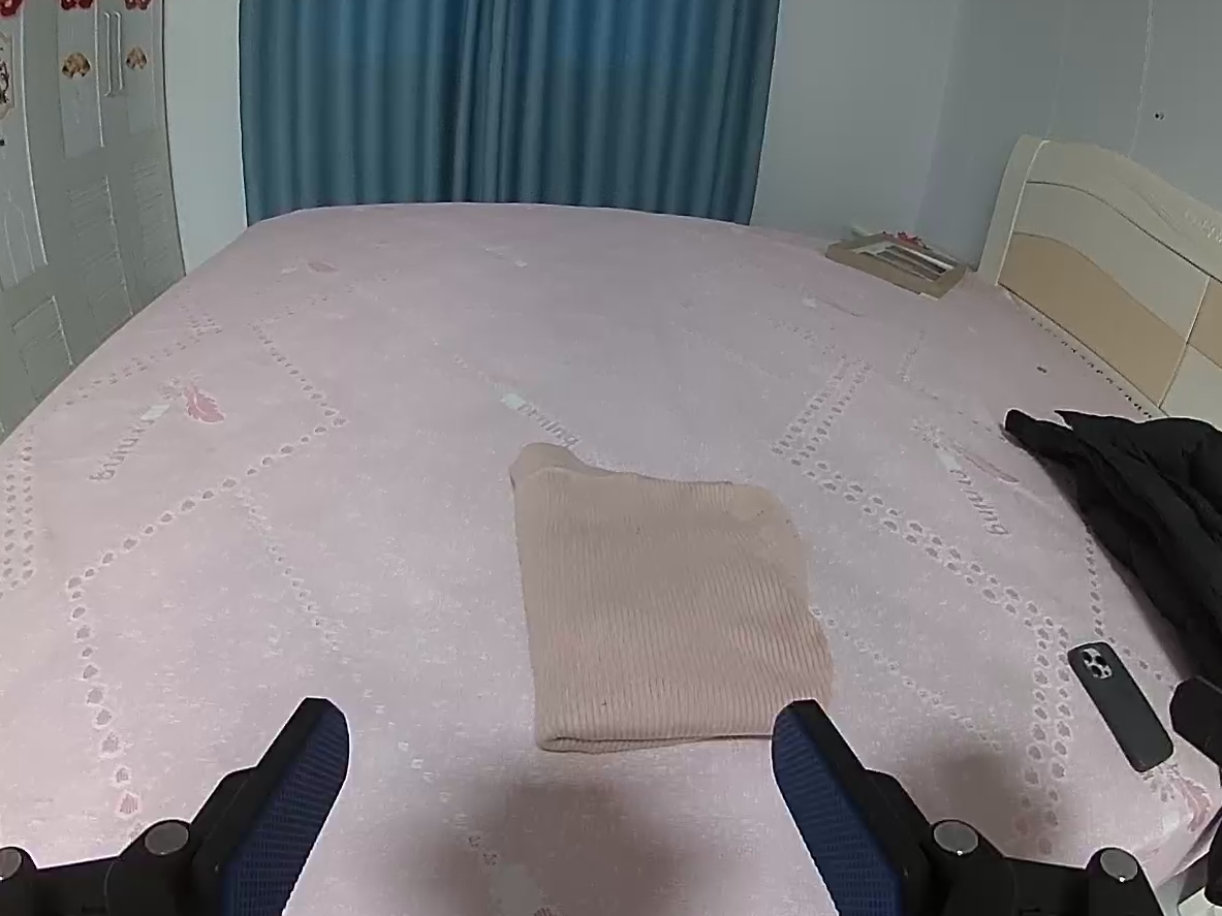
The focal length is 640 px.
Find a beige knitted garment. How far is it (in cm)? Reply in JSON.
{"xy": [670, 621], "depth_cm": 40.4}
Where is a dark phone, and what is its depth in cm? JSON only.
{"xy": [1095, 662], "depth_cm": 43.8}
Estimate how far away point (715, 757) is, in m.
0.37
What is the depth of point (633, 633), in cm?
39.8
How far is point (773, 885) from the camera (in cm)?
30.8
